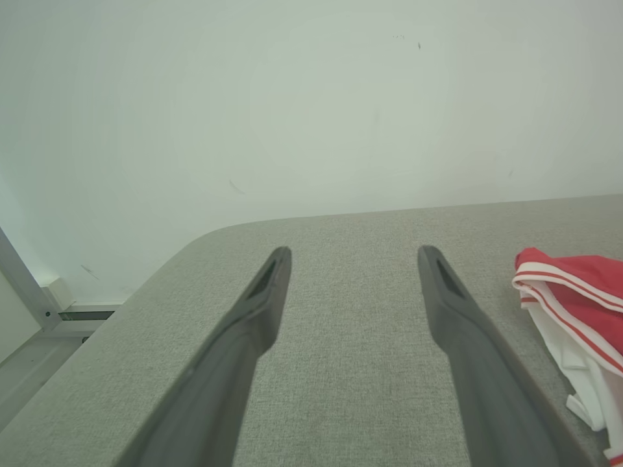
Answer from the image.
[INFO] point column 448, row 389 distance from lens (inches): 8
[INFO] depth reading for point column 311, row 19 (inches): 23
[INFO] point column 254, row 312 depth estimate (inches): 3
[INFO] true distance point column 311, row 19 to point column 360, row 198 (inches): 14
